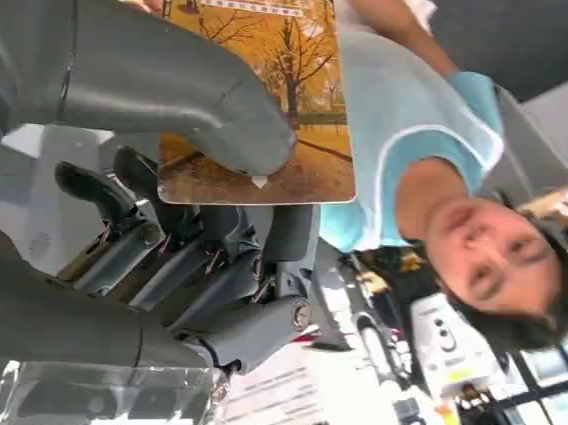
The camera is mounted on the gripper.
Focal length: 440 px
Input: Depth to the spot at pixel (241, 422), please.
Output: 742.3 cm
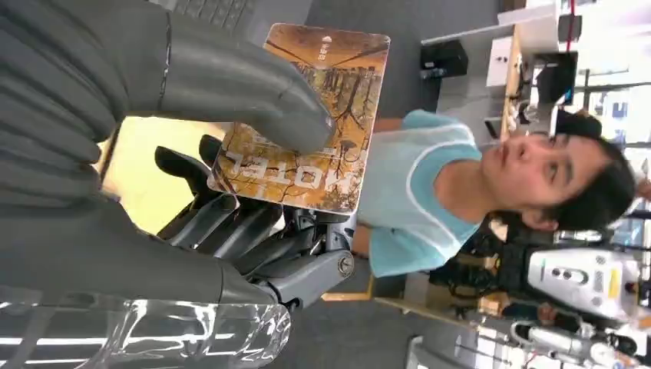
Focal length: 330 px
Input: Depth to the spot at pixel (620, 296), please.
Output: 137.6 cm
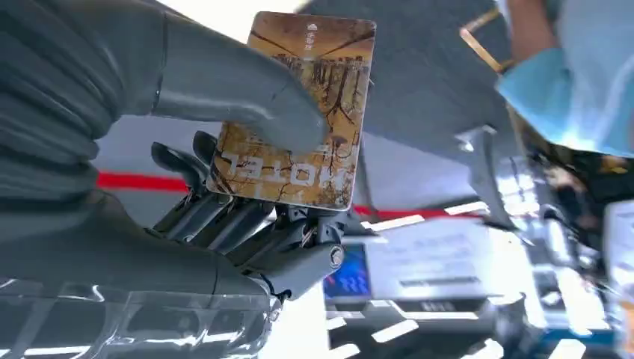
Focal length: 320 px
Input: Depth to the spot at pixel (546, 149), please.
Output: 172.0 cm
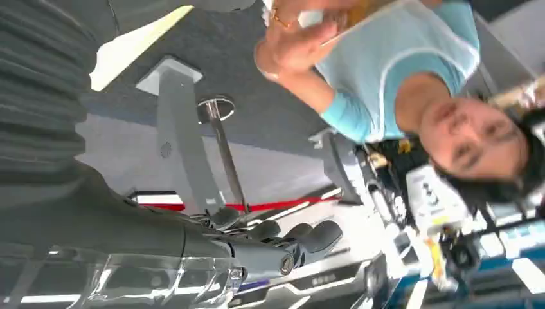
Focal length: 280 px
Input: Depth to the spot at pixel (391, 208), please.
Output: 178.3 cm
